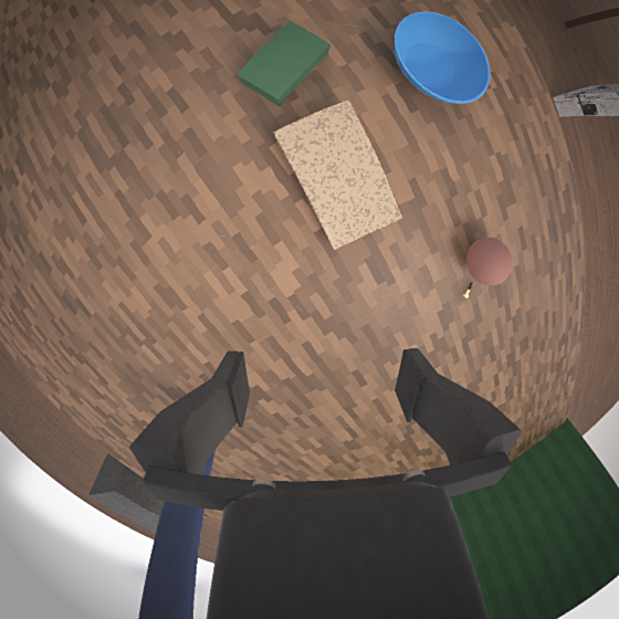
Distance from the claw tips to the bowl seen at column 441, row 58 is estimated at 38.3 centimeters.
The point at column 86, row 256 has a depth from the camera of 30.2 centimeters.
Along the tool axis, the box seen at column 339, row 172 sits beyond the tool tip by 20.7 centimeters.
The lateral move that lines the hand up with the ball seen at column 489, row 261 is 21.4 centimeters to the right.
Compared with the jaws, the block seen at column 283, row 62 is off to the left.
